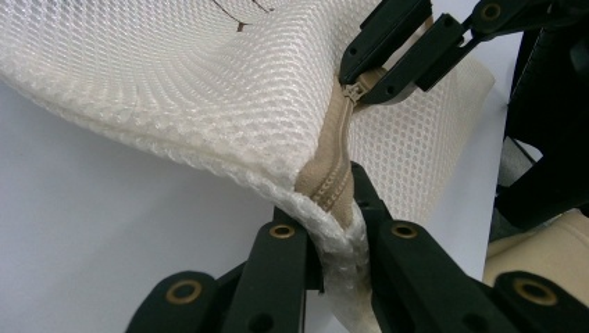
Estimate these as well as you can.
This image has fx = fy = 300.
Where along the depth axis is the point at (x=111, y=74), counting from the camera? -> It's about 4.5 in away.
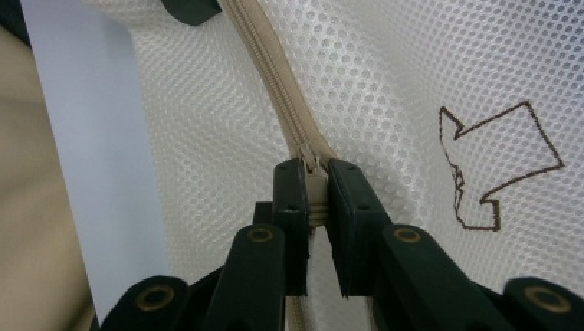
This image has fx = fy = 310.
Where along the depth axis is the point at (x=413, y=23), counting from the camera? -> It's about 6.1 in away.
